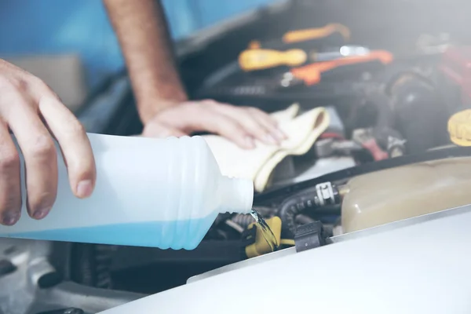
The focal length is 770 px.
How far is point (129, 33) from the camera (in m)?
1.203
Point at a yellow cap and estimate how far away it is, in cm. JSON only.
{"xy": [261, 240], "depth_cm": 72.9}
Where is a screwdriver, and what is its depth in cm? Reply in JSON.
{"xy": [293, 56], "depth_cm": 120.4}
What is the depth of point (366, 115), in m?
0.965
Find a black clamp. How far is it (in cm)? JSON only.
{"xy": [309, 236], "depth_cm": 67.3}
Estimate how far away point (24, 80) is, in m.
0.684
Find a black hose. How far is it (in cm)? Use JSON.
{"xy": [305, 203], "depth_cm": 77.2}
